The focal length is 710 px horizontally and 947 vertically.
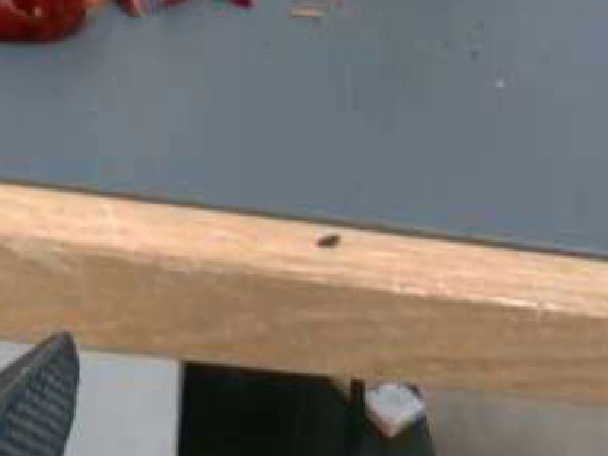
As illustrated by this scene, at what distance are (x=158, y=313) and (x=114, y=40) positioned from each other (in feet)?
0.390

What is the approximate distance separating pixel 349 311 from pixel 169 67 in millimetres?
112

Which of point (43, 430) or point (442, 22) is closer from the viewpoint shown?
point (43, 430)

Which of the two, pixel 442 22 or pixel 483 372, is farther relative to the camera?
pixel 442 22

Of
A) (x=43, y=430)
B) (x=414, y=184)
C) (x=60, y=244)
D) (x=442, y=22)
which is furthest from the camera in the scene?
(x=442, y=22)

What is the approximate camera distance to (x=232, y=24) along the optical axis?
295 millimetres

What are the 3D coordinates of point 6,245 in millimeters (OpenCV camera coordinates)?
(-66, 3, 157)

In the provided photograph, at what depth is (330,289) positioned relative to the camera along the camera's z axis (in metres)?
0.164

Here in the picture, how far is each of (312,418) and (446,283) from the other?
109.0 cm

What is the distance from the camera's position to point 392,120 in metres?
0.239

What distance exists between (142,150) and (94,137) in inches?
0.55

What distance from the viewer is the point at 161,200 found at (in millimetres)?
177

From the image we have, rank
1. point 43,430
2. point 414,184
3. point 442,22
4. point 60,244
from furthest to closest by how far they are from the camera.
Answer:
point 442,22
point 414,184
point 60,244
point 43,430

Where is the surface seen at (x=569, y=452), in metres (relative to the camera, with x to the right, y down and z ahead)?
(0.522, 0.332, 1.375)

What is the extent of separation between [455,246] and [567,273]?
29 mm

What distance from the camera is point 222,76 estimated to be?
246 mm

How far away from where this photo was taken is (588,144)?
9.88 inches

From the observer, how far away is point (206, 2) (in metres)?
0.311

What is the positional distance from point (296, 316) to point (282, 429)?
1067 millimetres

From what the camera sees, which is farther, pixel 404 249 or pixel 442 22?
pixel 442 22

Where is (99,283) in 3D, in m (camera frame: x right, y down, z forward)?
(-0.046, 0.010, 0.161)

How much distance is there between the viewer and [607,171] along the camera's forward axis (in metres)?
0.234

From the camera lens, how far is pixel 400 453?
1200 millimetres
